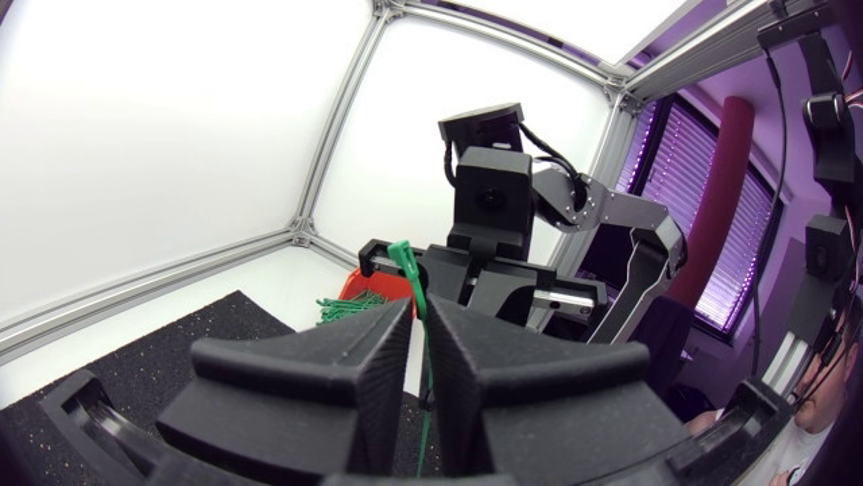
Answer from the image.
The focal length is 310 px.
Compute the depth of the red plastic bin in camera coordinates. From where the picture was taken, the red plastic bin is about 29.0 inches away.
